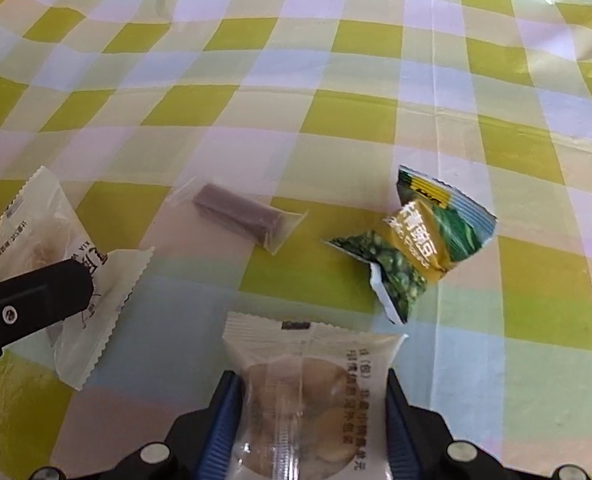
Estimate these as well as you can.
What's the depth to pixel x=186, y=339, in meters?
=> around 0.144 m
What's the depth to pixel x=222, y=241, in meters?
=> around 0.174 m
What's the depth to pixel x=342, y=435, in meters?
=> around 0.093 m
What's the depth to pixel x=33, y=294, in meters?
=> around 0.096 m
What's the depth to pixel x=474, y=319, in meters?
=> around 0.143 m
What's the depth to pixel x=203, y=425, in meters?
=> around 0.085 m
